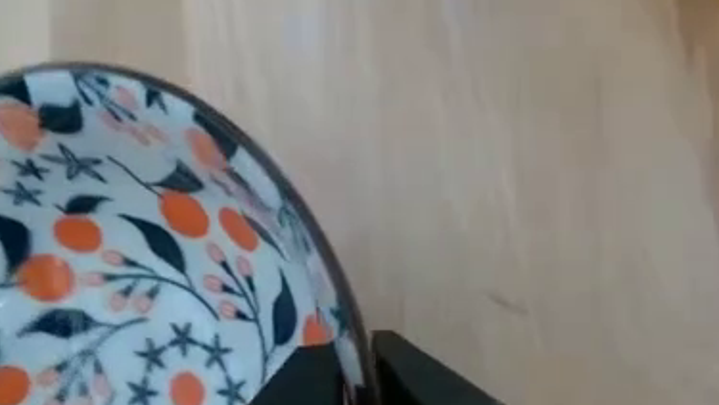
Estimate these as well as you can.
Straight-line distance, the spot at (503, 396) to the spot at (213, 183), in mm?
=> 100
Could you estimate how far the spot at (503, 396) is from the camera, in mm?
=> 164
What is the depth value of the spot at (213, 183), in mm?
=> 110
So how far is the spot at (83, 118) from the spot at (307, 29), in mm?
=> 100
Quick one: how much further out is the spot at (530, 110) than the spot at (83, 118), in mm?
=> 74
